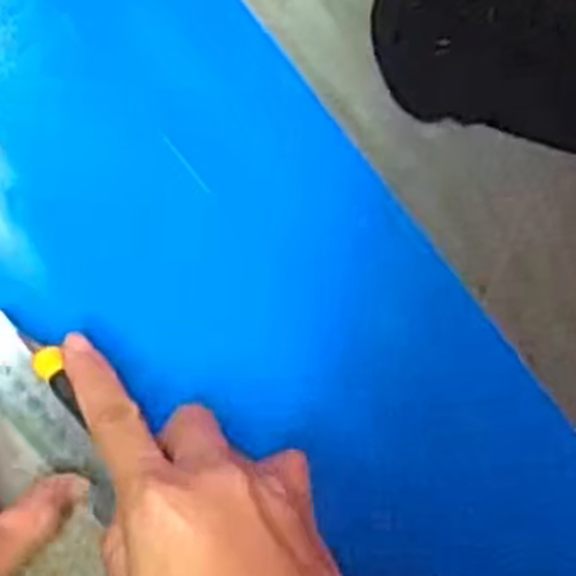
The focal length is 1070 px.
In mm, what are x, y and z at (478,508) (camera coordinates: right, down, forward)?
(95, 111, 549)

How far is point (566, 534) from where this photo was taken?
54.8 centimetres

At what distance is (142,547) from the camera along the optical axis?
375mm

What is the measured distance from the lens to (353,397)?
0.529 m

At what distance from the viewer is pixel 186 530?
37.5 centimetres

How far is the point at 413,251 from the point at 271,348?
82 mm

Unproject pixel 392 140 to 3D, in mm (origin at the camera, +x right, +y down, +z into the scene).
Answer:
(49, -70, 514)

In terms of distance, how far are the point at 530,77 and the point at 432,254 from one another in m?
0.096

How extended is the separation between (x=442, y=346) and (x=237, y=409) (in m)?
0.104

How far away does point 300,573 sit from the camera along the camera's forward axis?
1.236 feet

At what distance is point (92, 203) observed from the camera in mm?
500

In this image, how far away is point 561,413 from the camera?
1.754 feet

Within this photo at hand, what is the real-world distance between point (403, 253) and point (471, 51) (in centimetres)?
10.0

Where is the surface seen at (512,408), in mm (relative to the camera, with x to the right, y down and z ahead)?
(109, 59, 536)

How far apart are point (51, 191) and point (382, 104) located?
161mm

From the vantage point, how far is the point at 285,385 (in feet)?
1.715

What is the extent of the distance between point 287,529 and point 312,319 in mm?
151

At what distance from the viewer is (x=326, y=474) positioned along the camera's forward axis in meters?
0.531
